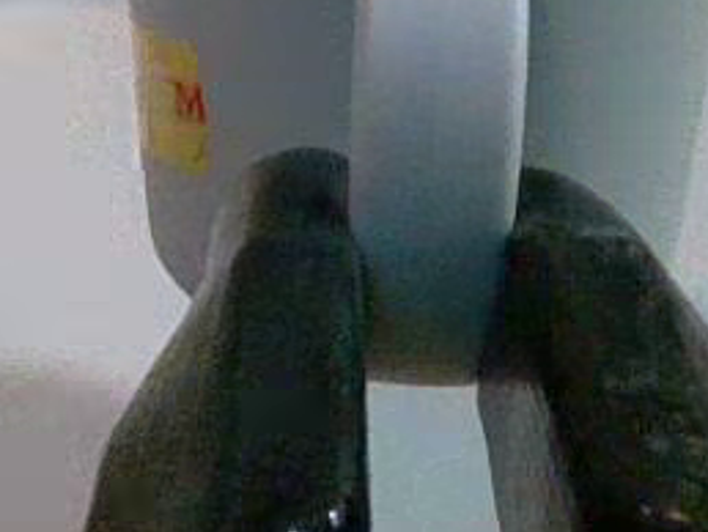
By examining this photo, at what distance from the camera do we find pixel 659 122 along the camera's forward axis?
0.130m

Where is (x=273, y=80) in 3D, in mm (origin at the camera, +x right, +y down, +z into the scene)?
(-9, -20, 116)

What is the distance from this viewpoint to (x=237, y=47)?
118mm

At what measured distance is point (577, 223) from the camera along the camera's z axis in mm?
81

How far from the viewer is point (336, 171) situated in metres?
0.096

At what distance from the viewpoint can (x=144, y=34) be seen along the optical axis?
134mm

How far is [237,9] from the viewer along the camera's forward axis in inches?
4.51

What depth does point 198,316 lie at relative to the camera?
7.4 centimetres

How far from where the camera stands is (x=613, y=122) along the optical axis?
0.123m

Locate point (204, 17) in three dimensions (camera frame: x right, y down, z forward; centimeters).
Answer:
(-1.6, -2.7, 12.0)

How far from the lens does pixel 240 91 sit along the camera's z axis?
0.398ft

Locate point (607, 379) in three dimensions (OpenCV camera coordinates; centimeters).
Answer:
(1.5, 0.7, 6.7)

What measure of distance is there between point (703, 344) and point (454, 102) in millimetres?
23
